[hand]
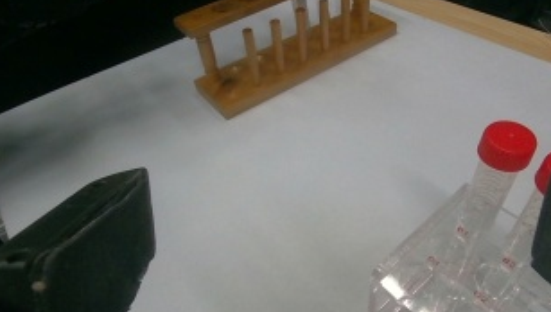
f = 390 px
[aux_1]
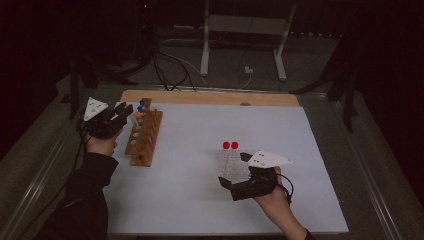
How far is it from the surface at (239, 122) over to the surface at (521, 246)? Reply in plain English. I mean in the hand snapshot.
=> It's about 27.0 cm.
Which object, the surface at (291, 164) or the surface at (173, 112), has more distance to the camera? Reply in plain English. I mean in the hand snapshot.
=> The surface at (173, 112) is the farther one.
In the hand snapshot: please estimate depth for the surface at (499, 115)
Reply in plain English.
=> 34.3 cm.
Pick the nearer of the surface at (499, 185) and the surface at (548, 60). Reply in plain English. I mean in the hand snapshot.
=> Pretty sure it's the surface at (499, 185).
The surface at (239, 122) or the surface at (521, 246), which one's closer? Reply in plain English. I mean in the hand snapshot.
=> The surface at (521, 246) is the nearer one.
